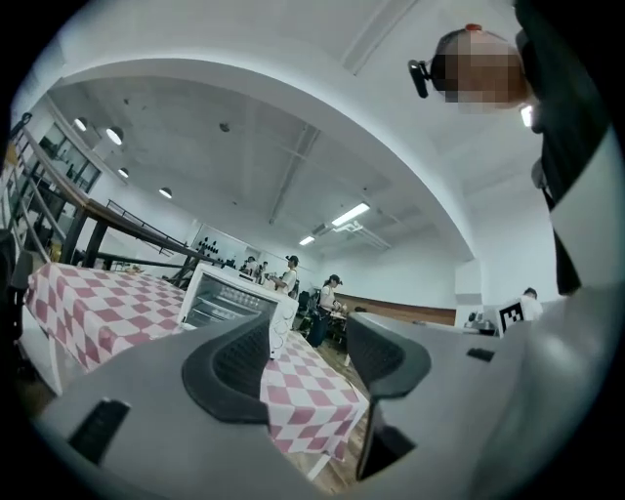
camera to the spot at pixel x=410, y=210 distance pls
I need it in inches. 113.3 in
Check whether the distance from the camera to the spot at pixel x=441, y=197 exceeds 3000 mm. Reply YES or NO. NO
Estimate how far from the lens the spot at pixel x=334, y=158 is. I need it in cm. 252.0 cm
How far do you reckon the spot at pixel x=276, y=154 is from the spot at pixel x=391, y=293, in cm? 417.0 cm
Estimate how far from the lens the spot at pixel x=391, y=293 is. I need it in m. 3.133 m
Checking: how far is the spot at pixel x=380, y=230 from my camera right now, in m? 3.860 m
